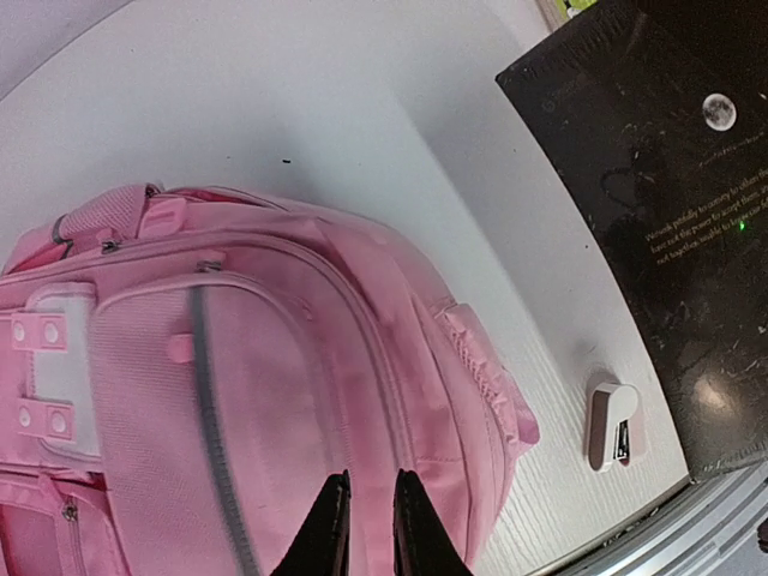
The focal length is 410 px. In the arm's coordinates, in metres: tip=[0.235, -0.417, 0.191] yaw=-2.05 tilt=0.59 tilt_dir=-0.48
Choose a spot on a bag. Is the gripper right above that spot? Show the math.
Bag: at (217, 348)
Spot straight below the gripper: (372, 417)
Offset right in the picture ≈ -0.080 m
Offset up in the picture ≈ 0.034 m
Picture right, in the arm's axes = (cos(yaw), sin(yaw)) = (cos(-2.05), sin(-2.05)) = (-0.461, -0.887)
Picture up, in the arm's axes = (-sin(yaw), cos(yaw)) = (0.887, -0.461)
Move = offset right * picture right + offset up * picture up = -0.080 * (-0.461, -0.887) + 0.034 * (0.887, -0.461) = (0.067, 0.055) m
New position = tip + move = (0.235, -0.417) + (0.067, 0.055) = (0.302, -0.362) m
Distance to move = sqrt(0.067^2 + 0.055^2) = 0.087 m
Lined up (within 0.02 m)? 0.087 >= 0.02, so no
